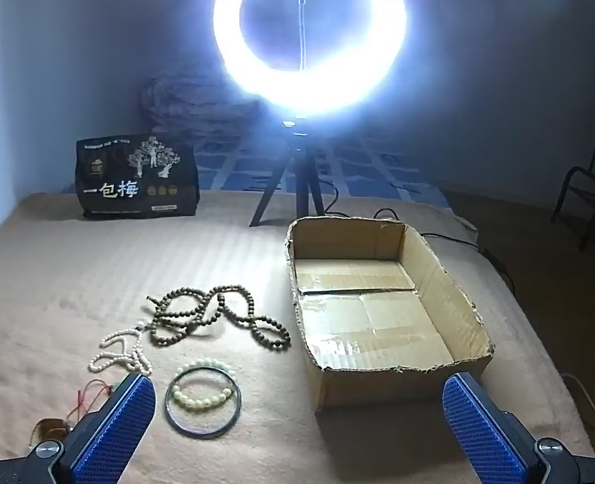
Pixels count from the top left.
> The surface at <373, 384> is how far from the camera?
About 246 mm
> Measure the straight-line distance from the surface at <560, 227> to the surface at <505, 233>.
About 576 mm
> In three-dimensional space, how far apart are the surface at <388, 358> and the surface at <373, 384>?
About 82 mm
